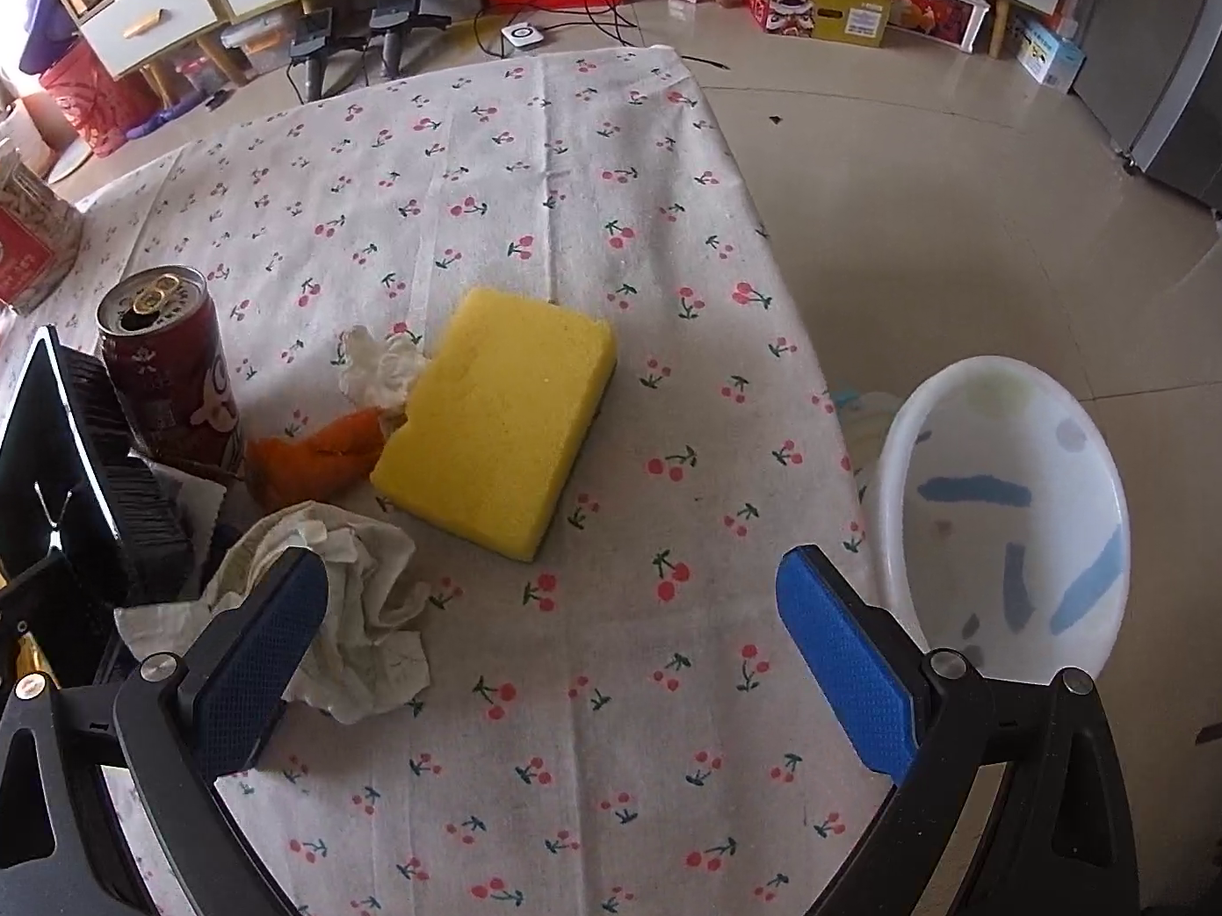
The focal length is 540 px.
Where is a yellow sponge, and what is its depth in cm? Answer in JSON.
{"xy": [503, 403], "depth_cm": 18.1}
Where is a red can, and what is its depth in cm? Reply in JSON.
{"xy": [162, 344], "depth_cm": 15.3}
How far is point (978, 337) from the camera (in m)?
0.538
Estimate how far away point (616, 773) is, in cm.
15.3
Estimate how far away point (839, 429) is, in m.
0.202
